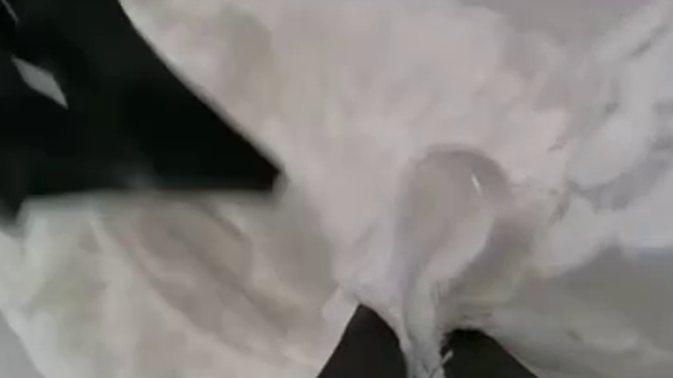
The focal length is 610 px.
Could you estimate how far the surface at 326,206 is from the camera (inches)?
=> 9.8 inches.
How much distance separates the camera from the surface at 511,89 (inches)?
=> 9.1 inches.
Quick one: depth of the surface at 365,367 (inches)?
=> 3.0 inches.
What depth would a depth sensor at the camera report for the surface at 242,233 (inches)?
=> 10.2 inches.
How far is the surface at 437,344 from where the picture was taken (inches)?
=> 3.4 inches.
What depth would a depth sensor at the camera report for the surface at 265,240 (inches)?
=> 10.1 inches.
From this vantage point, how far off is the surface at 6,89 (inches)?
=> 6.2 inches.
